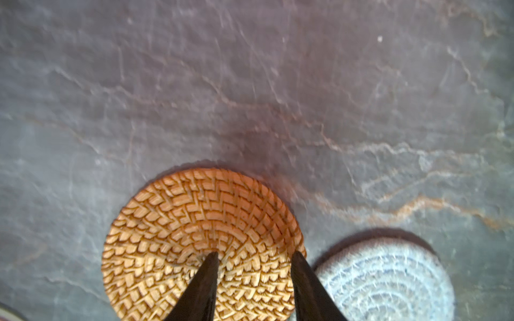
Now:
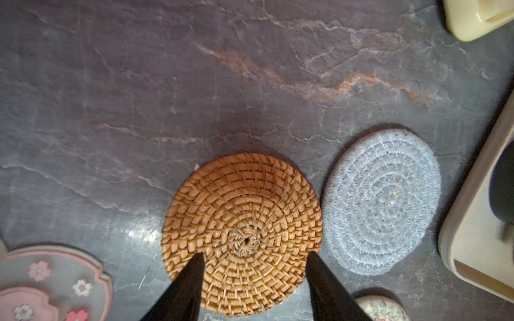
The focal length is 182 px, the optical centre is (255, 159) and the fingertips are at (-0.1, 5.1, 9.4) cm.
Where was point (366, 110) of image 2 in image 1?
[427, 235]
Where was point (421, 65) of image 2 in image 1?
[504, 189]
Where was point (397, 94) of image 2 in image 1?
[468, 219]
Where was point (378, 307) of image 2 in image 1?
out of view
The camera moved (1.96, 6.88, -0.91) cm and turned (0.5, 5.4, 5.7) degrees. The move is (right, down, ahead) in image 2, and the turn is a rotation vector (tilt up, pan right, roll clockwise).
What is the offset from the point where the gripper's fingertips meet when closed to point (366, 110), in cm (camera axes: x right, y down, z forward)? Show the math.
In image 1: (427, 235)
Lens distortion: small
Corrected for the turn = (427, 235) rotated by (-0.5, -5.4, -5.7) degrees = (404, 215)
Shift in y = 215 - 110 = 105 px
Pixels from centre = 215 - 159 = 56 px
Depth = (focal length * move down - pixels from centre * move ahead) / shift = (182 * 6.88 - 56 * (-0.91)) / 105 = (1252.16 - (-50.96)) / 105 = 1303.12 / 105 = 12.4 cm
Right of the camera ≈ 7.6 cm
Down from the camera ≈ -3.1 cm
From the fingertips = (right, down, depth) - fingertips = (7.6, -3.1, 12.4) - (-0.1, 5.1, 9.4) = (7.7, -8.2, 3.0) cm
Would the fingertips close on that exact spot? no
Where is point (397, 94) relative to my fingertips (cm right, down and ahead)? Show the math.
In image 1: (468, 219)
Lens distortion: small
Corrected for the turn = (468, 219) rotated by (-0.5, -5.4, -5.7) degrees = (436, 196)
Shift in y = 196 - 94 = 102 px
Pixels from centre = 196 - 159 = 37 px
Depth = (focal length * move down - pixels from centre * move ahead) / shift = (182 * 6.88 - 37 * (-0.91)) / 102 = (1252.16 - (-33.67)) / 102 = 1285.83 / 102 = 12.6 cm
Right of the camera ≈ 9.9 cm
Down from the camera ≈ -4.2 cm
From the fingertips = (right, down, depth) - fingertips = (9.9, -4.2, 12.6) - (-0.1, 5.1, 9.4) = (10.0, -9.3, 3.2) cm
Would the fingertips close on that exact spot? no
